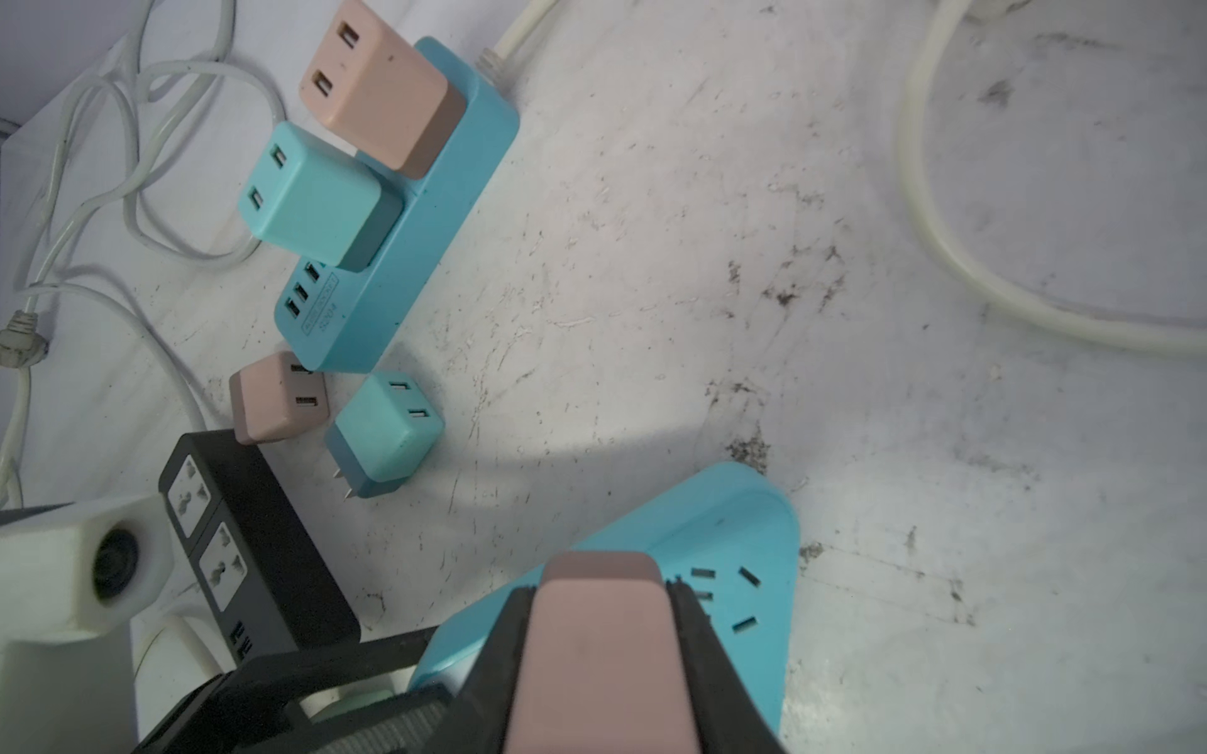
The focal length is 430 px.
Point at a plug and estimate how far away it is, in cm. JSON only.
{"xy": [387, 428], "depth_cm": 20.0}
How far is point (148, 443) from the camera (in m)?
0.332
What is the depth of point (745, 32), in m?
0.171
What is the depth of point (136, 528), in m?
0.128
